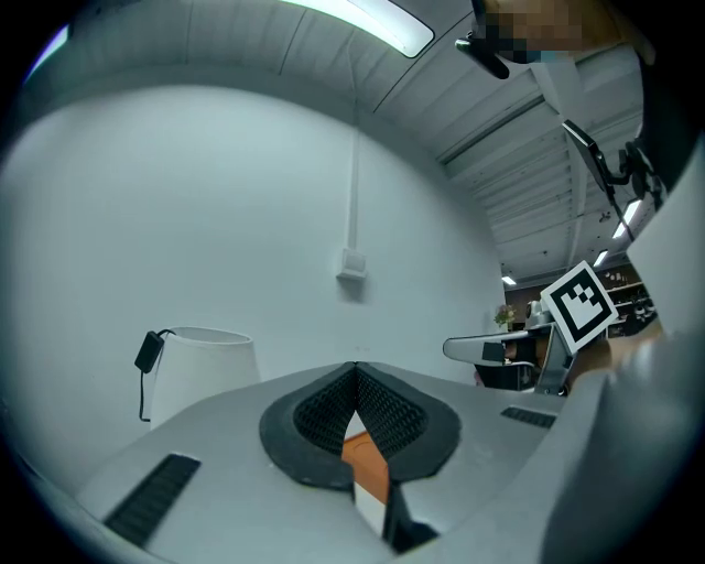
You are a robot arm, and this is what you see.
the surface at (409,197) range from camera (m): 0.826
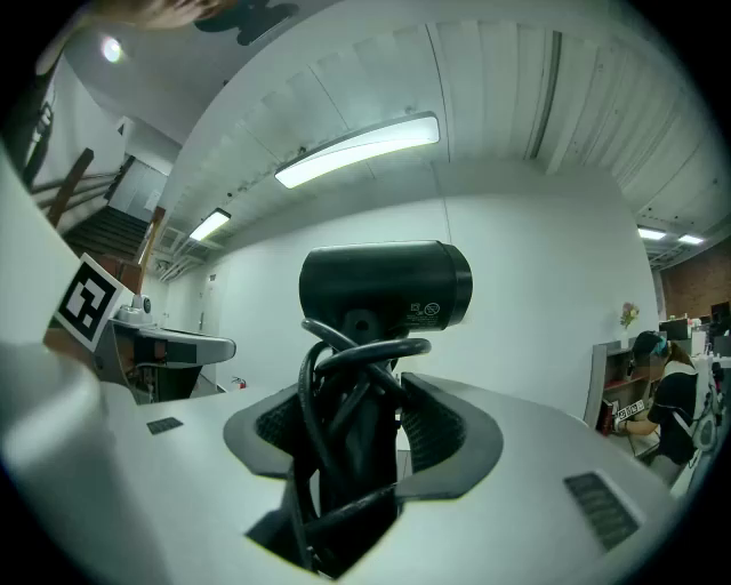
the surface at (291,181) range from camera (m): 1.152
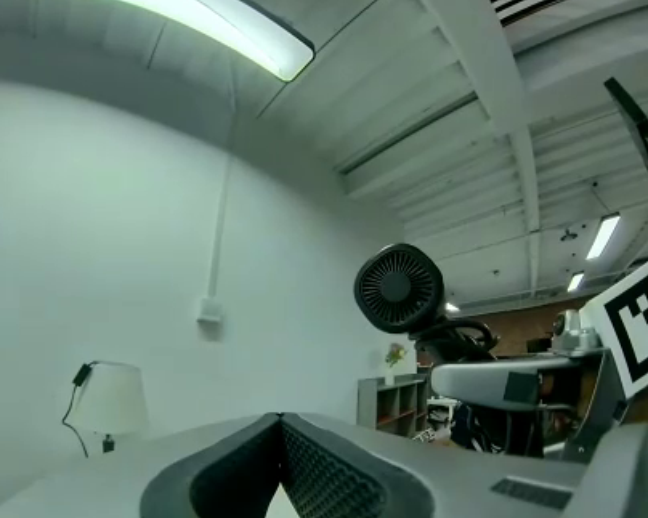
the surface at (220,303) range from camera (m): 0.867
